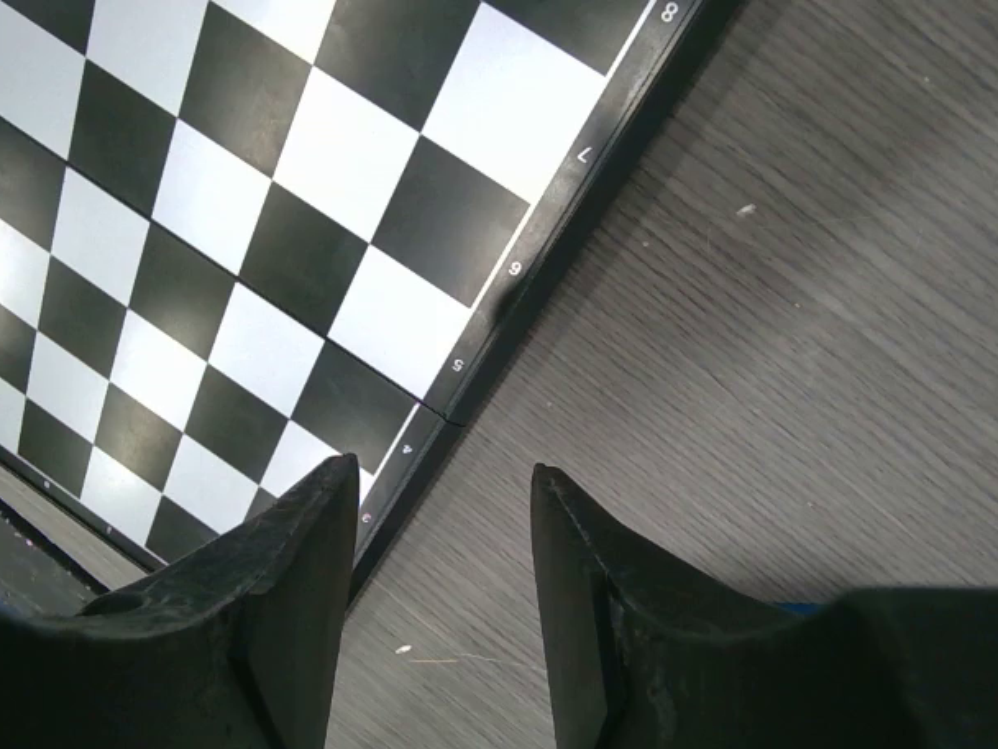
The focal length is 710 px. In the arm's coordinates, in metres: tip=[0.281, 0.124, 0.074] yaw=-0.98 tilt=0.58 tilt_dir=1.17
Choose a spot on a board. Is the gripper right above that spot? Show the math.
Board: at (171, 222)
Where the gripper would land: (518, 371)
Offset right in the image ≈ -0.101 m
Offset up in the image ≈ 0.040 m
Image right, in the arm's axes = (cos(yaw), sin(yaw)) = (cos(-0.98), sin(-0.98)) = (0.557, -0.830)
Image up, in the arm's axes = (-sin(yaw), cos(yaw)) = (0.830, 0.557)
Move = offset right × image right + offset up × image up = -0.101 × (0.557, -0.830) + 0.040 × (0.830, 0.557) = (-0.023, 0.106) m
Goal = tip + move = (0.281, 0.124) + (-0.023, 0.106) = (0.258, 0.230) m
Length of the move = √((-0.023)² + 0.106²) = 0.108 m
Lined up (within 0.02 m)? 0.108 ≥ 0.02, so no
